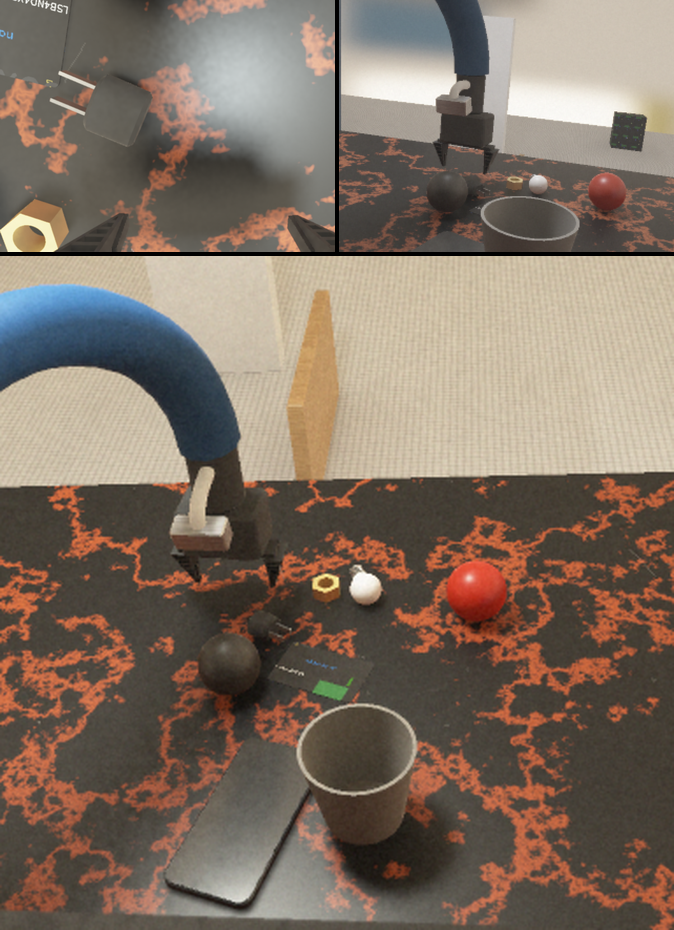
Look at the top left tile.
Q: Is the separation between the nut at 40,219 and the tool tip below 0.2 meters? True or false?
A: True
